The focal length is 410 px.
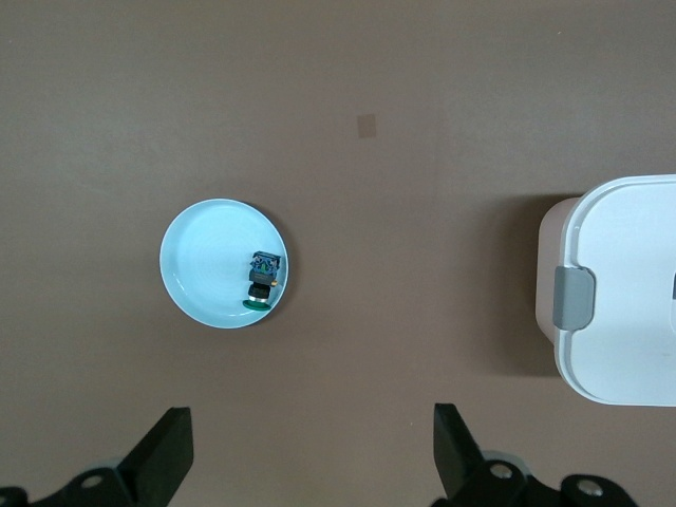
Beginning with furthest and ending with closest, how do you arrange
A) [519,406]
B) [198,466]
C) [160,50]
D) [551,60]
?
[198,466] > [519,406] > [160,50] > [551,60]

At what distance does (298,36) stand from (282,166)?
0.556ft

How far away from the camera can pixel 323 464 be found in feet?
2.063

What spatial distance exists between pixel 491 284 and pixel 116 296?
21.61 inches

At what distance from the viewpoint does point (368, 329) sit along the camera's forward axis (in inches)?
23.21

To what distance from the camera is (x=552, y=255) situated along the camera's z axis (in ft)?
1.476

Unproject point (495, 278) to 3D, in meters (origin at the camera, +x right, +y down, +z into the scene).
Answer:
(0.213, 0.028, 0.564)

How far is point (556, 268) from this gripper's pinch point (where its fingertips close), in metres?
0.357

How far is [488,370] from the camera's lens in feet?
1.919

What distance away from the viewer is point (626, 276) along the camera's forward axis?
0.404 meters

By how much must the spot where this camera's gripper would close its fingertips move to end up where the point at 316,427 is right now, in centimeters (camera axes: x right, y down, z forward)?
(-2.8, 19.5, 45.6)

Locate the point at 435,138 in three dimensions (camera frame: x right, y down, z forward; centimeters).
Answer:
(12.5, -15.8, 54.1)

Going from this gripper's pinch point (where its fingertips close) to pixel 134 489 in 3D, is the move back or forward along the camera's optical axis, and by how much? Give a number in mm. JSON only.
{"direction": "back", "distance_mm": 55}

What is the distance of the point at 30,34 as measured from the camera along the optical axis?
563mm

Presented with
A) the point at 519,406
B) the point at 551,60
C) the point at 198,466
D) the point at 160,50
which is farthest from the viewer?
the point at 198,466

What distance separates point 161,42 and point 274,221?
0.284 meters

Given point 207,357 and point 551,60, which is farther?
point 207,357

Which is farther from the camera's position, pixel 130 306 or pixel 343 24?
pixel 130 306

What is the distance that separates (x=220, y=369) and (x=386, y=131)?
1.382 feet

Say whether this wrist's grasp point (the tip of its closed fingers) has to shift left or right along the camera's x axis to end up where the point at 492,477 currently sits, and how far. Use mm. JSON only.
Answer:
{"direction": "right", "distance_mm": 48}

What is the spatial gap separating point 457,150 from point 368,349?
30.3 centimetres

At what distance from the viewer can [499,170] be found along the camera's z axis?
1.776 feet

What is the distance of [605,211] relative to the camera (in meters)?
0.396

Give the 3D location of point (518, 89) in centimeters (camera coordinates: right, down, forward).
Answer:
(22.8, -21.8, 52.4)

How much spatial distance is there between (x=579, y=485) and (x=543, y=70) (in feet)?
1.809

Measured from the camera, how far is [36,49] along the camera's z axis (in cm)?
56.5
